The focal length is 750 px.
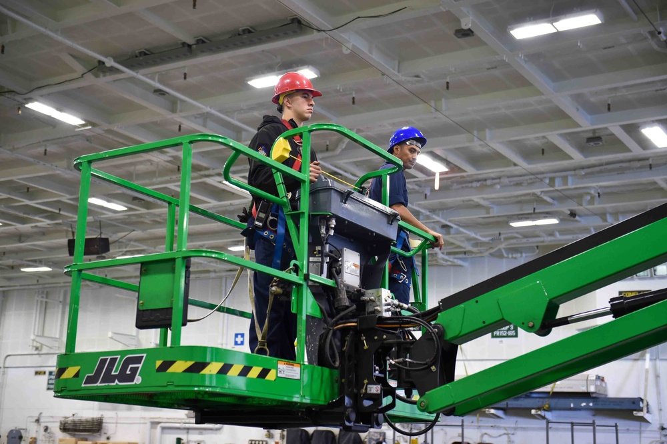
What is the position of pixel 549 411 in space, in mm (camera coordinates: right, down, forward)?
(6390, 5583, 22172)

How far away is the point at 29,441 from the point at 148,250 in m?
11.6

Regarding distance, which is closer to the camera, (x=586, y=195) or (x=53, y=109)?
(x=53, y=109)

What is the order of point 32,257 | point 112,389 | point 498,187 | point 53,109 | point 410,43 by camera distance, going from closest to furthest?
point 112,389 < point 410,43 < point 53,109 < point 498,187 < point 32,257

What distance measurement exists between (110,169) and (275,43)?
9.11 metres

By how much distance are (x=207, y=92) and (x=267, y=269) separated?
435 inches

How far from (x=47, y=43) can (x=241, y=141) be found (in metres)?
4.88

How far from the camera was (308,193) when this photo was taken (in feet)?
17.3

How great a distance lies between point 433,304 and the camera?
27734mm

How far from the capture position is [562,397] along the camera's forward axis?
70.9ft

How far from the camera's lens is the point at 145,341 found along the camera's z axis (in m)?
31.4

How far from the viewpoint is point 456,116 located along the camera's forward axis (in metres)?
15.7

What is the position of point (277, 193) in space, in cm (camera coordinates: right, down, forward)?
(-41, -21, 559)

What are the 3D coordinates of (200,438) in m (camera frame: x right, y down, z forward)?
(-5.04, 8.20, 28.45)

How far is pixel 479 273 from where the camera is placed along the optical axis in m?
26.8

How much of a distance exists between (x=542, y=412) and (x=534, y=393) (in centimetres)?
58

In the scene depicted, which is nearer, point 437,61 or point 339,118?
point 437,61

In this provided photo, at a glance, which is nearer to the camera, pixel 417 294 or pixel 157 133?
pixel 417 294

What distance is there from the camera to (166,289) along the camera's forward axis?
15.3 feet

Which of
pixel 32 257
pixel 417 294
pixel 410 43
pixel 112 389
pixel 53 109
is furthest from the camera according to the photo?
pixel 32 257

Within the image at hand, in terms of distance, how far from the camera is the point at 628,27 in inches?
471

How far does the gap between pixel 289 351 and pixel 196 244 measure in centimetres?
2180

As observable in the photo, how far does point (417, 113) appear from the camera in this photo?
15.4 meters
